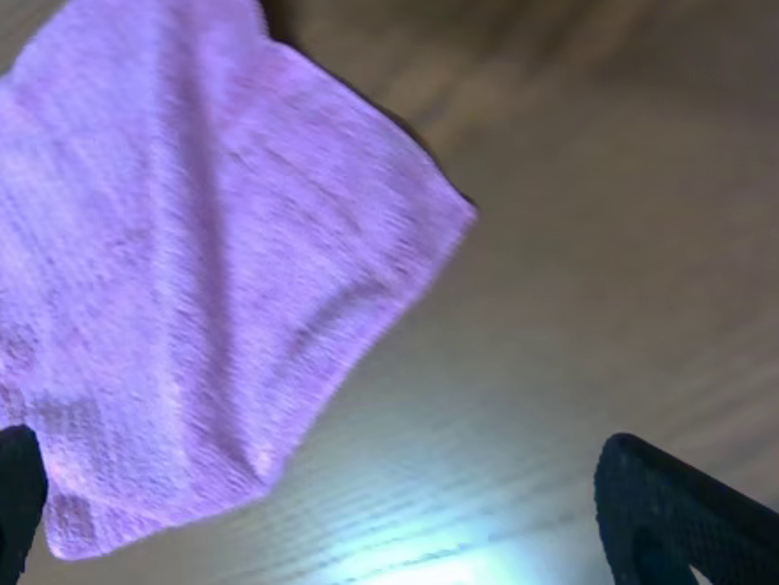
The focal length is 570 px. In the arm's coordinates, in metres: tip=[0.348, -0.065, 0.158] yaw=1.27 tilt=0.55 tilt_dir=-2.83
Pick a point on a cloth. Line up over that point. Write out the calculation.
Cloth: at (184, 224)
Going straight down, the gripper lands at: (440, 350)
Offset right in the picture ≈ -0.127 m
Offset up in the picture ≈ 0.058 m
Picture right, in the arm's axes = (cos(yaw), sin(yaw)) = (cos(1.27), sin(1.27)) = (0.296, 0.955)
Picture up, in the arm's axes = (-sin(yaw), cos(yaw)) = (-0.955, 0.296)
Move = offset right × picture right + offset up × picture up = -0.127 × (0.296, 0.955) + 0.058 × (-0.955, 0.296) = (-0.093, -0.104) m
New position = tip + move = (0.348, -0.065) + (-0.093, -0.104) = (0.255, -0.169) m
Length of the move = √((-0.093)² + (-0.104)²) = 0.140 m
Already lined up (within 0.02 m)? 0.140 ≥ 0.02, so no
